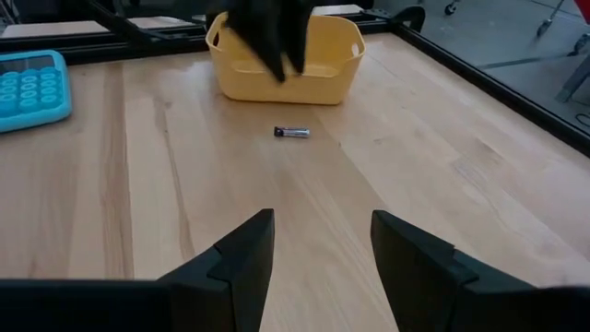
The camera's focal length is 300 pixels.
Taken left-right from the claw, the yellow tray at (335,51) is located 48 millimetres right.
Taken left-right from the claw, the battery at (283,132) is located 27 millimetres left.
The battery at (283,132) lies ahead of the gripper tips, along the gripper axis, by 259 millimetres.
